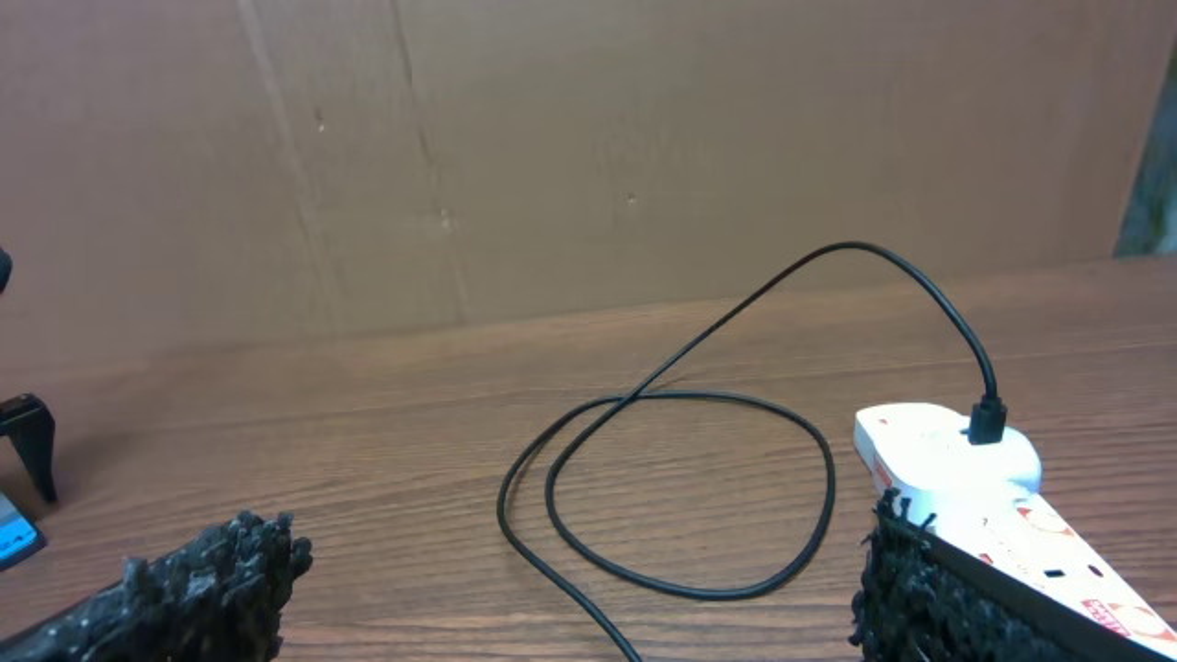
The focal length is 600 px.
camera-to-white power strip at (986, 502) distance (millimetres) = 277
